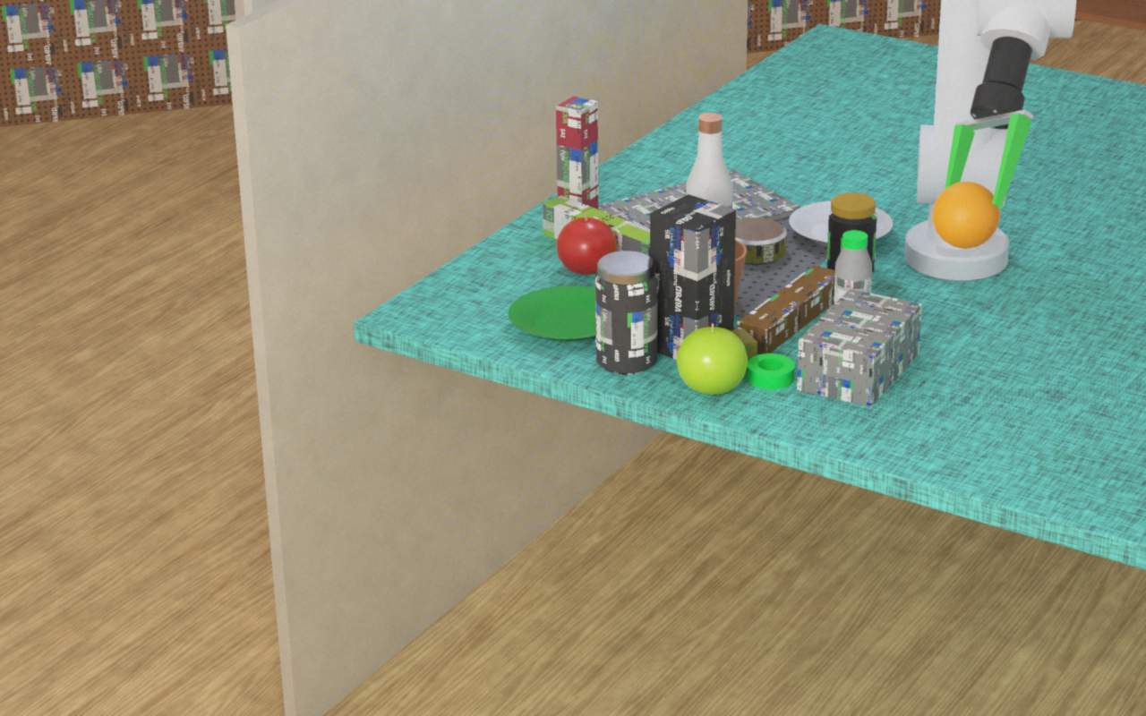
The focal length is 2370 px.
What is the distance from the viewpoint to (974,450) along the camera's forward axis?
2.719 metres

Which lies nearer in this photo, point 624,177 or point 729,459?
point 624,177

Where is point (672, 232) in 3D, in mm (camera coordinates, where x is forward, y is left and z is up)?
(2852, -120, 151)

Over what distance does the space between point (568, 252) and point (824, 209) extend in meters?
0.403

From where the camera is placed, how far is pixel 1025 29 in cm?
282.6

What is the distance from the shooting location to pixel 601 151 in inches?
148.50

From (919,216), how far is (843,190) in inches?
5.26

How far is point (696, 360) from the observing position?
9.205 ft

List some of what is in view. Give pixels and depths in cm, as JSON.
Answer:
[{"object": "box", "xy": [692, 268], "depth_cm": 285.3}, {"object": "jar", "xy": [626, 312], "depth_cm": 285.0}]

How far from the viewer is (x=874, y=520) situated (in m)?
3.924

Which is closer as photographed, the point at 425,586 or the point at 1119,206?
the point at 1119,206

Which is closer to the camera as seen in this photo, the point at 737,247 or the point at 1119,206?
the point at 737,247

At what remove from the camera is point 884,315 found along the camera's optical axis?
9.435 ft

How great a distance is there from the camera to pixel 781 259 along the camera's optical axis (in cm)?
318.3

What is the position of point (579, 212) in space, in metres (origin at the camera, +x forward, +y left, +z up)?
(3.210, -0.009, 0.197)

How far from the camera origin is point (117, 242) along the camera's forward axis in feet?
16.228

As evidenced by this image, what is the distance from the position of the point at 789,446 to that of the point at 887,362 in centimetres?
18.5

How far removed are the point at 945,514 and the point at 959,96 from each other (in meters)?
1.096
